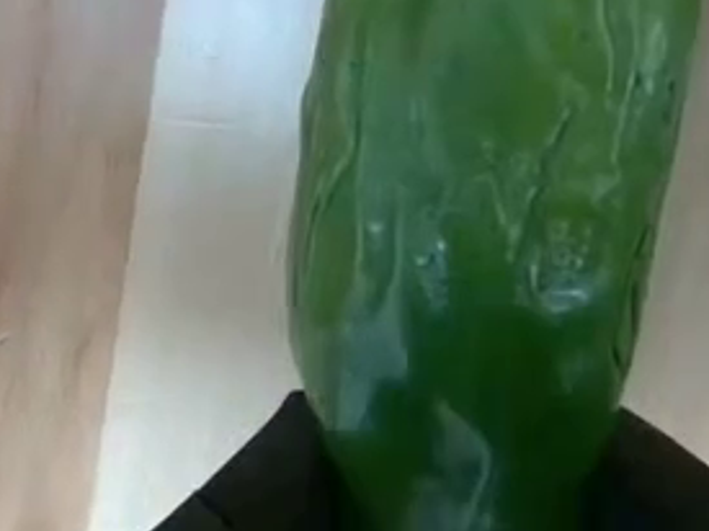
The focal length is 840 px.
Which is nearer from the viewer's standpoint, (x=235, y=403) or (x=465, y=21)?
(x=465, y=21)

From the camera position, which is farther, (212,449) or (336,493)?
(212,449)

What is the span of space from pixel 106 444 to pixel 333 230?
2.61 inches

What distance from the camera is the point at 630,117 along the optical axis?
7.4cm

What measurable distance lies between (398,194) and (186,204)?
4.6 centimetres

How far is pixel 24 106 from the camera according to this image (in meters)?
0.112

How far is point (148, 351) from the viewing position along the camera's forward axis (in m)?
0.121

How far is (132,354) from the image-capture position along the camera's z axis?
0.400 feet

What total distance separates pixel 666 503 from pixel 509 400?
0.016m

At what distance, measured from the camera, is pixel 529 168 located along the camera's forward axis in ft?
0.243

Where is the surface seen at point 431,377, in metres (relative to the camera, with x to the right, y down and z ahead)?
(0.007, 0.011, 0.079)

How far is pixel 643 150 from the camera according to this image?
0.245 ft

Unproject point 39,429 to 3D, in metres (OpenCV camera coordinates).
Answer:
(-0.048, 0.025, 0.127)

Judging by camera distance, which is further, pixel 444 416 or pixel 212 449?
pixel 212 449

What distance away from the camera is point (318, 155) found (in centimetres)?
8.1

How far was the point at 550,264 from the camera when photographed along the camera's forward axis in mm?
75

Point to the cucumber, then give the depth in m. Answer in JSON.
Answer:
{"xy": [501, 222], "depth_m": 0.075}

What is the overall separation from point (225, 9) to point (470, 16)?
1.72 inches
